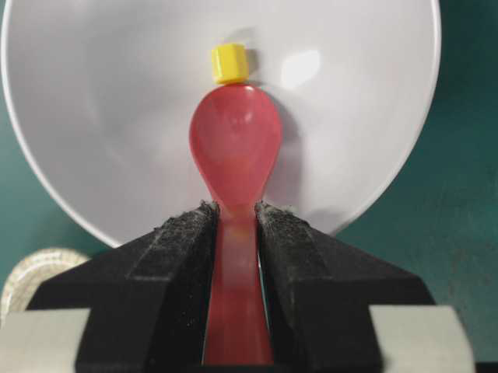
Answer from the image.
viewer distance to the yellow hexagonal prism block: 20.7 centimeters
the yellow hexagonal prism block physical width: 1.6 centimeters
